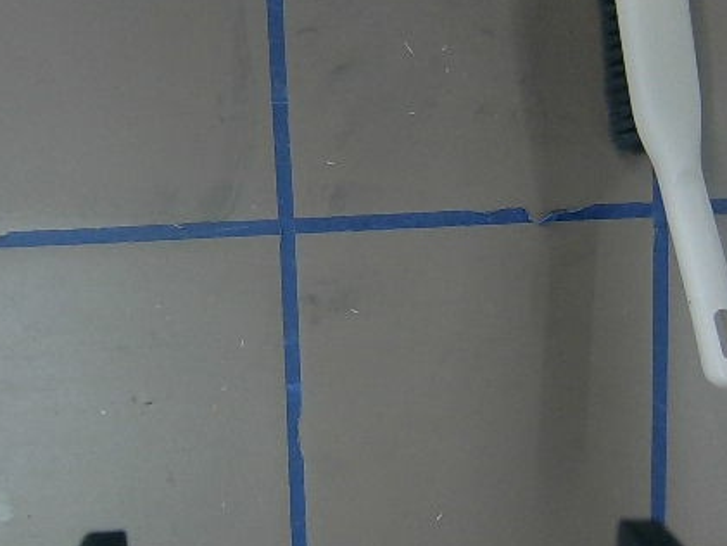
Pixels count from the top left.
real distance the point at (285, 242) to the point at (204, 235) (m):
0.051
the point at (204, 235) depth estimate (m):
0.497
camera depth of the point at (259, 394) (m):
0.515
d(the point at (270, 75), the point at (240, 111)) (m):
0.029
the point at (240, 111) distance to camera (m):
0.489
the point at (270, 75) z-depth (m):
0.488
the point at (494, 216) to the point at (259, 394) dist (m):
0.188
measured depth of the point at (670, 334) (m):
0.536
